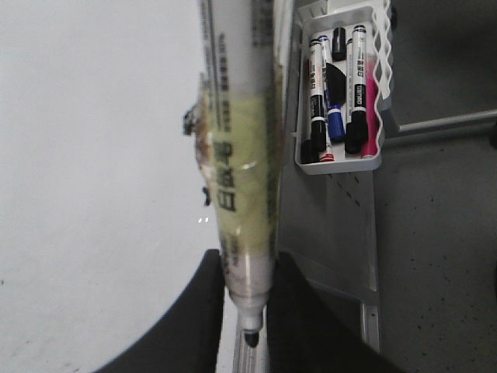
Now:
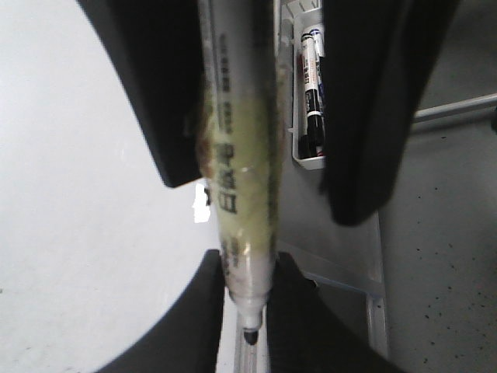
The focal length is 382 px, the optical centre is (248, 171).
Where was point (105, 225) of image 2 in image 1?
[108, 222]
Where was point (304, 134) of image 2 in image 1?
[308, 138]
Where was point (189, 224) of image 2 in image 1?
[191, 225]
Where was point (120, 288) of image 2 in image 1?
[121, 285]
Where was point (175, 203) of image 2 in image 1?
[179, 202]
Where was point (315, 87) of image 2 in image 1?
[321, 93]
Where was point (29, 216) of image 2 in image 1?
[34, 209]
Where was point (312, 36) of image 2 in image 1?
[320, 42]
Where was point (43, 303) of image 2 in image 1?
[44, 297]
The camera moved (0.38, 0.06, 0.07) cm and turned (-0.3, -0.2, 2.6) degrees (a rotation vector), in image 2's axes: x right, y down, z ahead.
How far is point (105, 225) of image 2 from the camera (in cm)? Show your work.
In image 1: (108, 222)
Lens distortion: small
With the camera's turn undone = (108, 222) rotated by (0.3, 0.2, -2.6) degrees = (112, 226)
Parallax in x = 112 - 105 = 7 px, too small to triangulate
Estimated depth ≈ 21.3 cm
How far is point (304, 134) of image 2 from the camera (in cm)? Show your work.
In image 1: (308, 138)
Lens distortion: small
With the camera's turn undone = (308, 138) rotated by (0.3, 0.2, -2.6) degrees = (308, 133)
Parallax in x = 308 - 304 = 4 px, too small to triangulate
Estimated depth ≈ 41.9 cm
